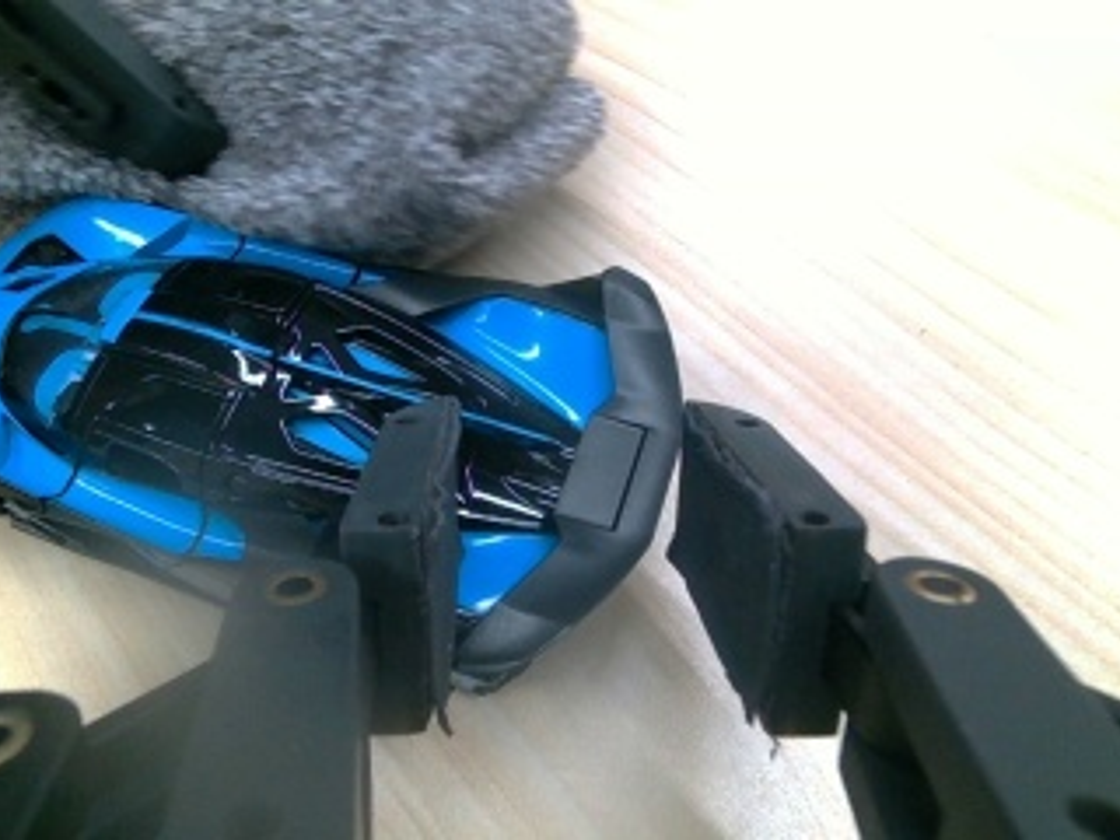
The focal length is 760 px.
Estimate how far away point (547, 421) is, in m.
0.098
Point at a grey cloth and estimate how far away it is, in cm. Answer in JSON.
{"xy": [407, 113], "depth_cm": 13.8}
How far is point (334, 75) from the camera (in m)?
0.146
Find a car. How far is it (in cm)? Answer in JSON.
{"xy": [141, 386], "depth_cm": 10.2}
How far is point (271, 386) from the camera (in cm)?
10.0
